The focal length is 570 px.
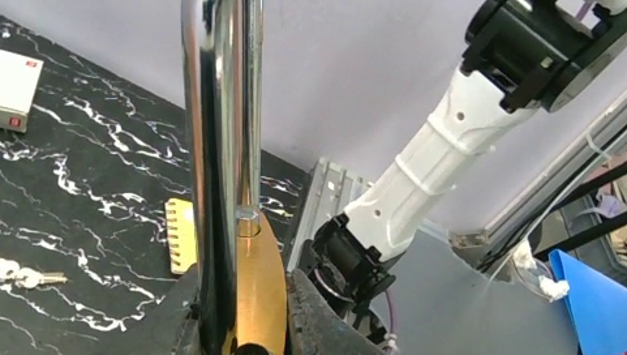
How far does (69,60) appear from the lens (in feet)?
2.584

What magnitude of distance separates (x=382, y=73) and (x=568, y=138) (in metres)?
0.271

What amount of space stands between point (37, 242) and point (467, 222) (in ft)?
2.106

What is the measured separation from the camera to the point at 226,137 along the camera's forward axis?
9.2 centimetres

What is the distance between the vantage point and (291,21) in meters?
0.768

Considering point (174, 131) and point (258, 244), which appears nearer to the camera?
point (258, 244)

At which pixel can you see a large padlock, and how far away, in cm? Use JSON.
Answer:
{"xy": [252, 317], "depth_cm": 10.8}

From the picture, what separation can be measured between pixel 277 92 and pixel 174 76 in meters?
0.159

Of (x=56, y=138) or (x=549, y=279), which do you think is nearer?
(x=56, y=138)

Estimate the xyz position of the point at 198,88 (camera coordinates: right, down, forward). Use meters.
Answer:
(-0.018, -0.014, 0.090)

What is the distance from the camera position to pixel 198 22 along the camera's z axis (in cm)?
8.7

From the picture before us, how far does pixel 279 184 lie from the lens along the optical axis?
2.675 ft

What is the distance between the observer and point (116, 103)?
771 mm

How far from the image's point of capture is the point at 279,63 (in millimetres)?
806

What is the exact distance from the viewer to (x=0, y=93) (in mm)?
627

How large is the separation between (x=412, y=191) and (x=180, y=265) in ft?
0.870

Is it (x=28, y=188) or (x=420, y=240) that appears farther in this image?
(x=420, y=240)

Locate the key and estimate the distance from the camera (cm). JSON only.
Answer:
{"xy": [21, 272], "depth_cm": 51.7}

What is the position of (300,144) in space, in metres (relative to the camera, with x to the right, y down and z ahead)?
(-0.022, -0.051, 0.879)
